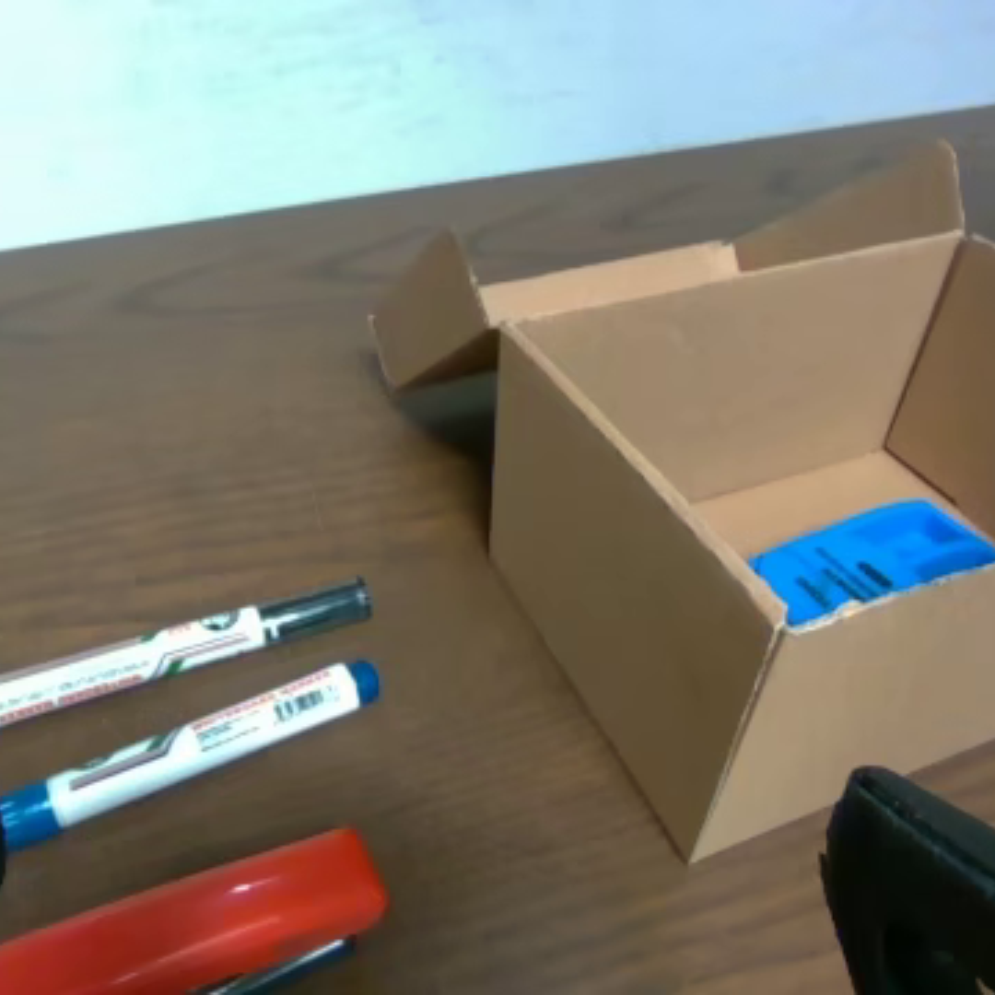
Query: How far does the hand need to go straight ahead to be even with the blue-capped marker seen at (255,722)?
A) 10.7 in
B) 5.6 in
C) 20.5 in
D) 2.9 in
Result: B
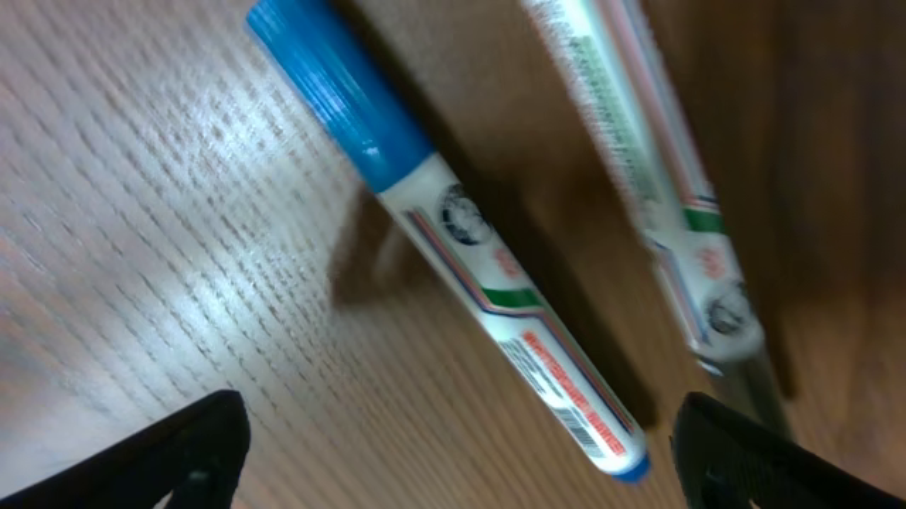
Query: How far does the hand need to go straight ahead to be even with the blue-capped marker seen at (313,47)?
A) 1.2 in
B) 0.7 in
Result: B
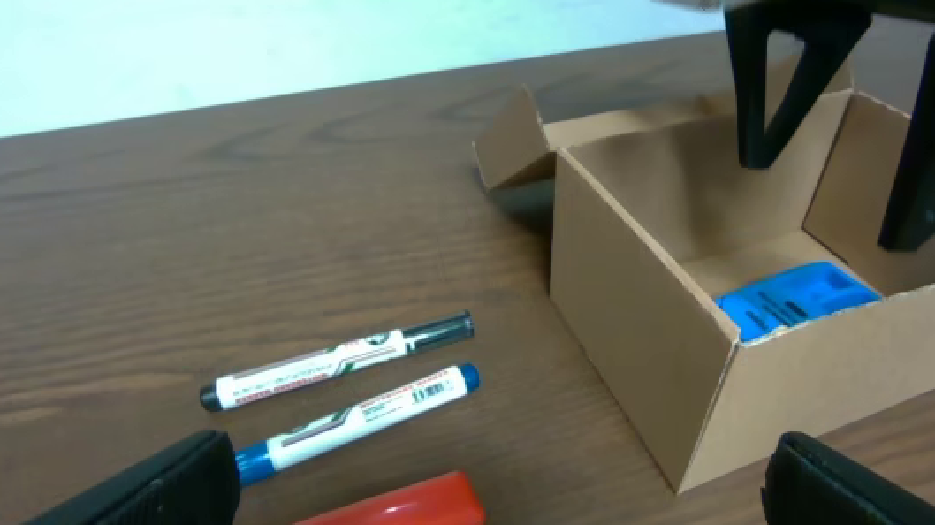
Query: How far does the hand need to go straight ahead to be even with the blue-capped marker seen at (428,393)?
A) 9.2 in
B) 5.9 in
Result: B
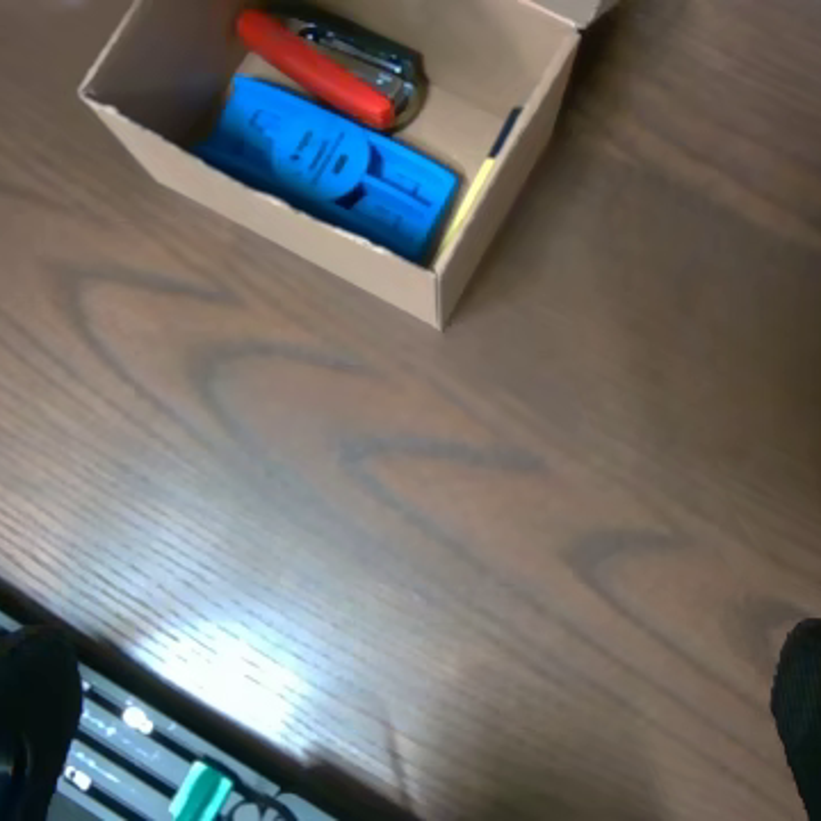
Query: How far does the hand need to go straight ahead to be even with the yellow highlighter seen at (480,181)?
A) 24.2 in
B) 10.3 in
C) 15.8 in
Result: B
